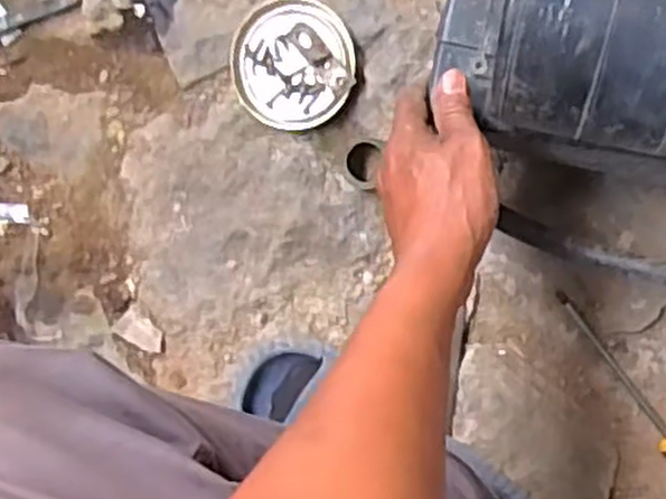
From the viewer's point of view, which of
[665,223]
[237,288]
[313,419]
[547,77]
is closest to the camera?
[313,419]

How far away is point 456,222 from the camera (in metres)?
0.438

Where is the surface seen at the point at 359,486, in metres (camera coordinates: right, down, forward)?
(0.010, 0.088, 0.312)

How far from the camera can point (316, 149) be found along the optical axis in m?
0.723

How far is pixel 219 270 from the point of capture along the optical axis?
0.730 metres

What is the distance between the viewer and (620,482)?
0.675m

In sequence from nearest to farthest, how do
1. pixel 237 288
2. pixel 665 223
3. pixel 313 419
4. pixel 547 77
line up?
pixel 313 419 < pixel 547 77 < pixel 665 223 < pixel 237 288

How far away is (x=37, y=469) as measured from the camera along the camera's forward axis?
0.305 m

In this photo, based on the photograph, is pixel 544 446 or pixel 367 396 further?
pixel 544 446

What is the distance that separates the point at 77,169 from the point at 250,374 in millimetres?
247

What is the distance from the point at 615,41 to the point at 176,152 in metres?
0.443

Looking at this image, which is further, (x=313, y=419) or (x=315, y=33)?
(x=315, y=33)

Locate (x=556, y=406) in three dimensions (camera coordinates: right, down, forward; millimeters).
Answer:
(186, 131, 685)

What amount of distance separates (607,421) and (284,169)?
339 mm

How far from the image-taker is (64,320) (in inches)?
30.67

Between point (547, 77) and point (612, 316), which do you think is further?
point (612, 316)

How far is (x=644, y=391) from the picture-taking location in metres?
0.666

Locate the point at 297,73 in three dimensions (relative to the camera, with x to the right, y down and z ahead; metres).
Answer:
(-0.028, -0.144, 0.709)

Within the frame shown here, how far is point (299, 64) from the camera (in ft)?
2.323

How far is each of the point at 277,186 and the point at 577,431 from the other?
0.321 metres

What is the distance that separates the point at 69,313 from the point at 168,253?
10.8 cm

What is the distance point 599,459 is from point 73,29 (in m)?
0.582

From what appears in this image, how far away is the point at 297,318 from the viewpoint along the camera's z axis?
725mm
